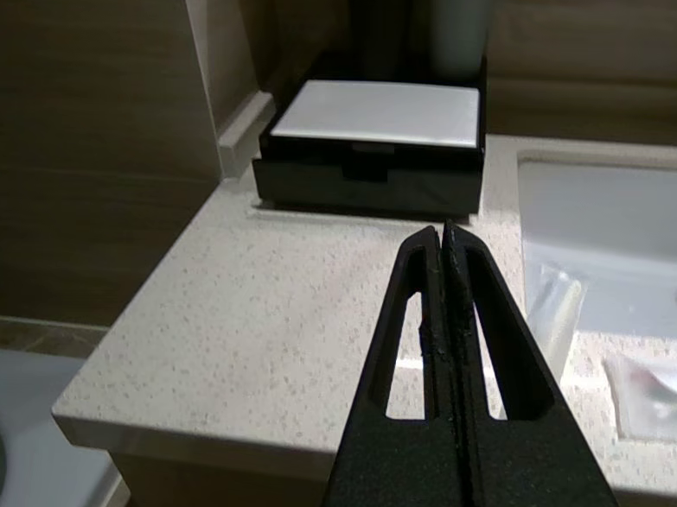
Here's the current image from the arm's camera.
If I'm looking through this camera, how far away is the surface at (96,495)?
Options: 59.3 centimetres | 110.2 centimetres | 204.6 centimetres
59.3 centimetres
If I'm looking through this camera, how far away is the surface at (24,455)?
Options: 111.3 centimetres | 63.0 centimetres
63.0 centimetres
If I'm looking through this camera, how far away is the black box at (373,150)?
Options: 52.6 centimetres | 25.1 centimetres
52.6 centimetres
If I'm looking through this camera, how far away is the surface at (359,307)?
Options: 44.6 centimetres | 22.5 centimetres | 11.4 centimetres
44.6 centimetres
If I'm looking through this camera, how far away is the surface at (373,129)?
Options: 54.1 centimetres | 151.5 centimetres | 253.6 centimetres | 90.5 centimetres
54.1 centimetres
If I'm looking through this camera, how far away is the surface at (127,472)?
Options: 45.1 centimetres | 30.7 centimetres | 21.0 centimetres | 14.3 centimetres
45.1 centimetres
